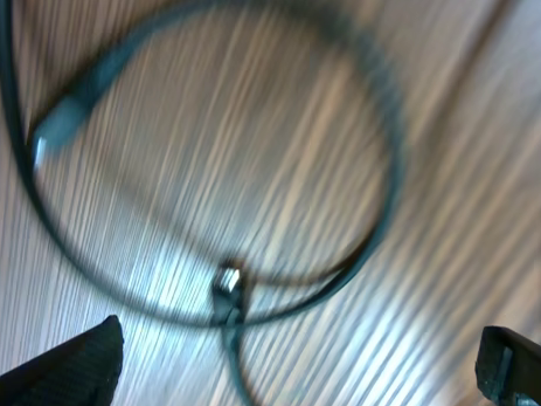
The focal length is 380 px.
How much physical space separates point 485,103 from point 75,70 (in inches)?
5.63

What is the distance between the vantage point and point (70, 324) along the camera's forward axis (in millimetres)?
194

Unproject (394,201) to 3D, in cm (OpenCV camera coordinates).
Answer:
(4.7, 0.0, 14.1)

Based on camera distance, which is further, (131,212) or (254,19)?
(131,212)

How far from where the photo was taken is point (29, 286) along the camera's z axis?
0.19 m

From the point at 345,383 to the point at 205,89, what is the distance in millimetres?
150

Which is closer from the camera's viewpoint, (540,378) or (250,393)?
(540,378)

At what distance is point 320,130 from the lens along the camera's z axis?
135mm

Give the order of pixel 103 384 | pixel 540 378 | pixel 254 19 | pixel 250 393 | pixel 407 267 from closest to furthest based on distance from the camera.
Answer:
pixel 540 378 → pixel 103 384 → pixel 254 19 → pixel 407 267 → pixel 250 393

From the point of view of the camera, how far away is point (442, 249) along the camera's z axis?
0.15 meters

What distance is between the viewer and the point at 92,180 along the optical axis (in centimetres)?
15.8

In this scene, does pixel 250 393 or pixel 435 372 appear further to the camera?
pixel 250 393

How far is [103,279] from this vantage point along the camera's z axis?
0.18 meters

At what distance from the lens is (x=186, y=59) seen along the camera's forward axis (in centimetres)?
13.3

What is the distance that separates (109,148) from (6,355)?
0.456 feet

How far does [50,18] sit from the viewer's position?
0.13m

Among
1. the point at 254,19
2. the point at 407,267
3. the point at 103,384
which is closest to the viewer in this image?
the point at 103,384

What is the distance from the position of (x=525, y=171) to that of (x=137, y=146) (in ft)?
0.47

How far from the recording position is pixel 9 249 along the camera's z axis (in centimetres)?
18.0

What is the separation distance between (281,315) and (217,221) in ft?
0.17

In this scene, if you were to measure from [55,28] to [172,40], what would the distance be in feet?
0.13

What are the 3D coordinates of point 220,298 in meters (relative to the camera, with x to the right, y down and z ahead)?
(-0.022, 0.043, 0.173)

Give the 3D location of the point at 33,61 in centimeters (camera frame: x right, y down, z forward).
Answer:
(-8.3, -5.0, 14.2)
